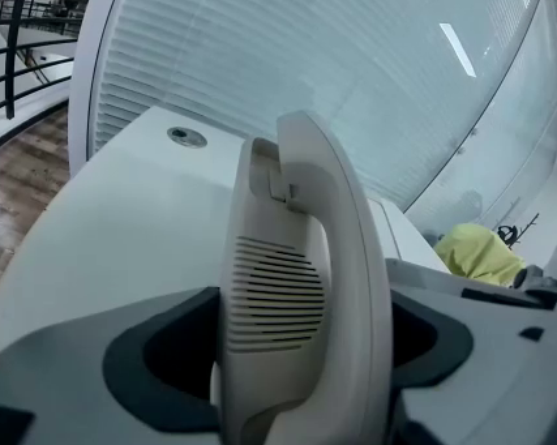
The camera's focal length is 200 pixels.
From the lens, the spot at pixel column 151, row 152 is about 22 cm away.
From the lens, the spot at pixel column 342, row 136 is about 45 cm away.
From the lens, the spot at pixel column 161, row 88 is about 30 cm away.
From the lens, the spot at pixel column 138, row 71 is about 26 cm away.
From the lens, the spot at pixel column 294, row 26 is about 25 cm away.
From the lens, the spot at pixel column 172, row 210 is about 19 cm away.
